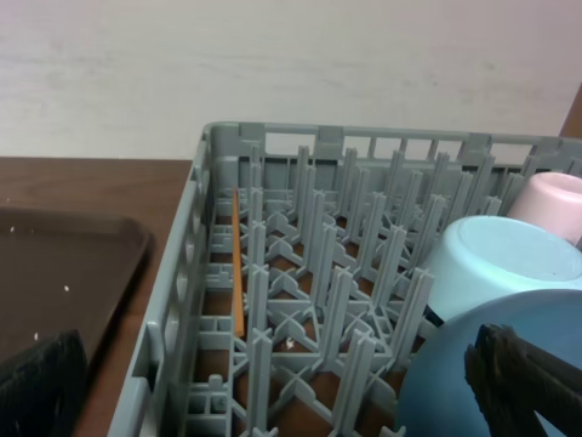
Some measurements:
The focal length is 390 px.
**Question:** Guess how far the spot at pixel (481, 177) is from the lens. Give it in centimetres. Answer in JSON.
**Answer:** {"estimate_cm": 49.3}

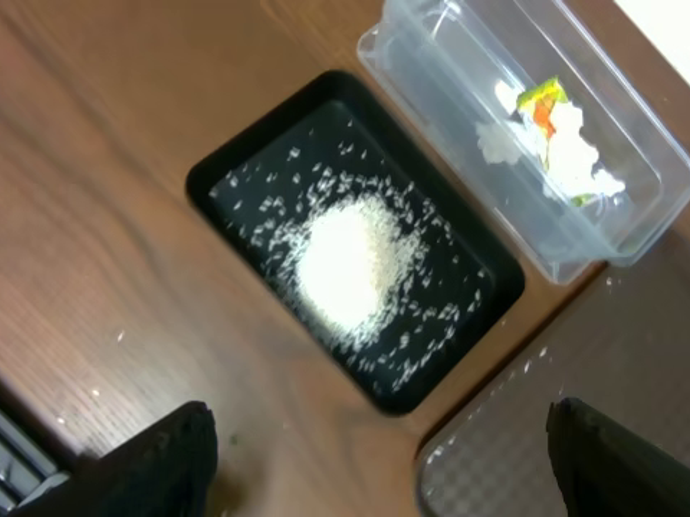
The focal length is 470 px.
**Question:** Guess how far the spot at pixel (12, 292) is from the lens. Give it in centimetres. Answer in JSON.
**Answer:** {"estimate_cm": 38.6}

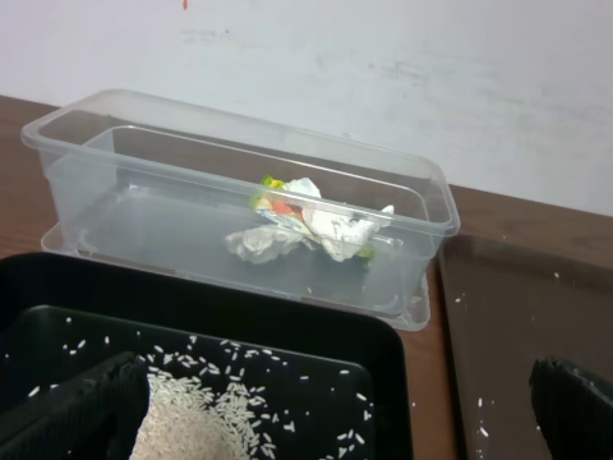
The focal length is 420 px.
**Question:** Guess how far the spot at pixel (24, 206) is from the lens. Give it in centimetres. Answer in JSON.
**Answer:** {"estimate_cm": 40.9}

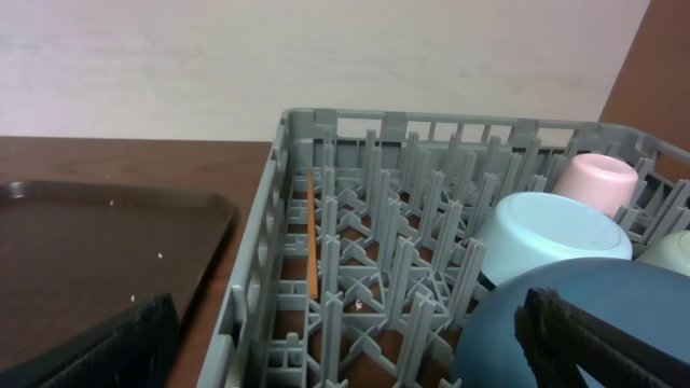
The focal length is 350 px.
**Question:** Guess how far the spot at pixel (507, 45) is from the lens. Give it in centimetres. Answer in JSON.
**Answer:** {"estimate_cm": 56.6}

